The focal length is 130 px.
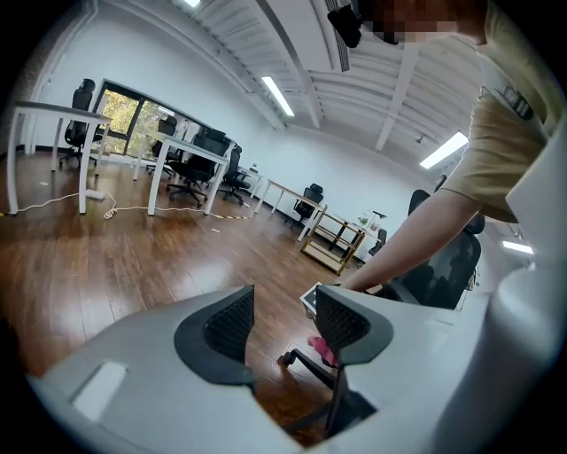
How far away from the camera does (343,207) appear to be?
315.8cm

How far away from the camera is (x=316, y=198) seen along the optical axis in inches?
131.62

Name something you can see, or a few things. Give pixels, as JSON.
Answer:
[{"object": "office chair", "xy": [447, 267]}]

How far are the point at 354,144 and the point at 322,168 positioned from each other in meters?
1.029

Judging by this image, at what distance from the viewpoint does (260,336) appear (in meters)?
0.594

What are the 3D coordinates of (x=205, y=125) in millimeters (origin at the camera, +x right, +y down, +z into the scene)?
(-1970, -2390, 2588)

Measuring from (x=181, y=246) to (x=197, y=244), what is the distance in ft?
0.484

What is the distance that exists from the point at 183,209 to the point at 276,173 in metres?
2.950

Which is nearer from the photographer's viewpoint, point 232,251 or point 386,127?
point 232,251

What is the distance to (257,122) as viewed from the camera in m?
3.671

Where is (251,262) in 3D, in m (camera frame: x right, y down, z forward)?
(-0.324, 0.373, 1.202)

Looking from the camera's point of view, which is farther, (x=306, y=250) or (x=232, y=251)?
(x=306, y=250)

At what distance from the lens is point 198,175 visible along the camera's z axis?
158.3cm

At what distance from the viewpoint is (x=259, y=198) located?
414.2 cm

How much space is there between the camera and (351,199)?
306.3cm

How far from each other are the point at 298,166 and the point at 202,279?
3542mm

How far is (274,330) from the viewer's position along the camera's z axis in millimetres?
664

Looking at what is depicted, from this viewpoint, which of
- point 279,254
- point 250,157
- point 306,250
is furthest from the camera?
point 250,157
